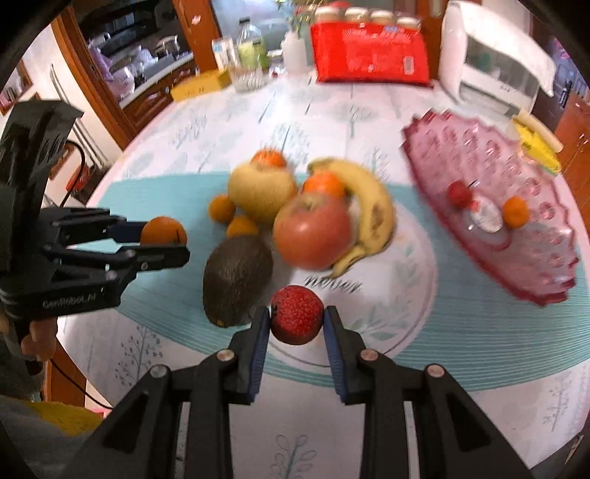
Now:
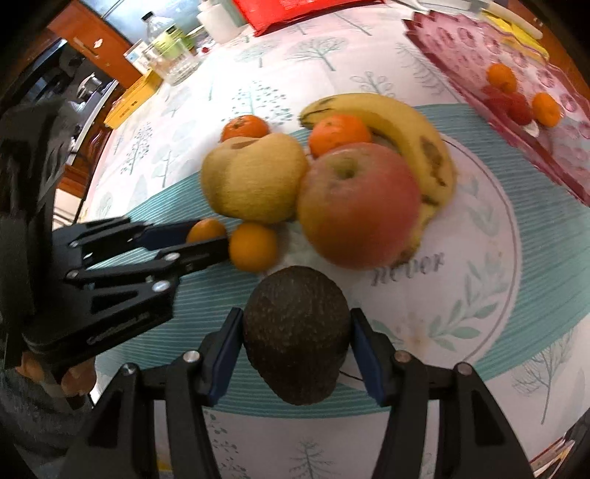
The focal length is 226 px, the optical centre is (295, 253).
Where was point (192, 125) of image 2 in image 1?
[238, 135]
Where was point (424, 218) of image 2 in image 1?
[355, 255]
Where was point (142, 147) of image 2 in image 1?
[194, 131]
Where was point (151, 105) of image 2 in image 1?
[213, 98]
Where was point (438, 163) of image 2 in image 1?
[379, 224]
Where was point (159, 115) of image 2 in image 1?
[217, 112]
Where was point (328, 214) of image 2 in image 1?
[288, 224]
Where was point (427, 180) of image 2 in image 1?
[367, 232]
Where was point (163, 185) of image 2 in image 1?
[199, 169]
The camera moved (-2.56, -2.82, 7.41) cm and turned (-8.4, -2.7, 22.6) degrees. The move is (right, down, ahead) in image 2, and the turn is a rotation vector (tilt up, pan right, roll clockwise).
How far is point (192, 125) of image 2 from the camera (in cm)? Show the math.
Match in image 1: (238, 135)
Lens distortion: too large to triangulate
Estimated depth ≈ 24.0 cm
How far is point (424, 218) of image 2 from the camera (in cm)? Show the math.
Match in image 1: (355, 255)
Lens distortion: too large to triangulate
Estimated depth ≈ 12.1 cm
